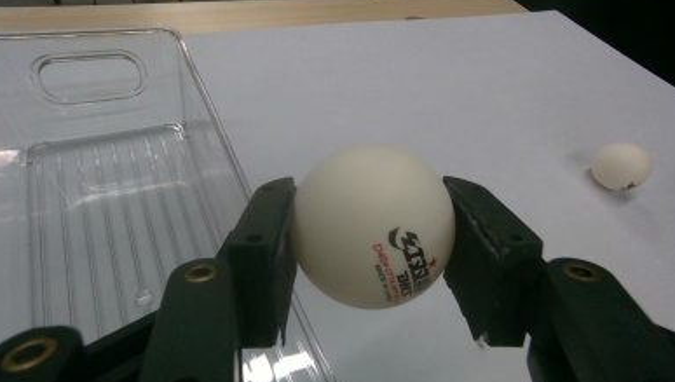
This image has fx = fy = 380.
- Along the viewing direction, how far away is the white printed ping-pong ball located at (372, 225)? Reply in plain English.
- About 6.7 cm.
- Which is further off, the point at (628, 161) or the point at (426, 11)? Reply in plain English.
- The point at (426, 11), by depth.
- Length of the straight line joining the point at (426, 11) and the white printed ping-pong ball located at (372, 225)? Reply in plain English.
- Roughly 54.8 cm.
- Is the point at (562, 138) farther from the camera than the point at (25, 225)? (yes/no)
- yes
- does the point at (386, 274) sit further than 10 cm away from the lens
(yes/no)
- no
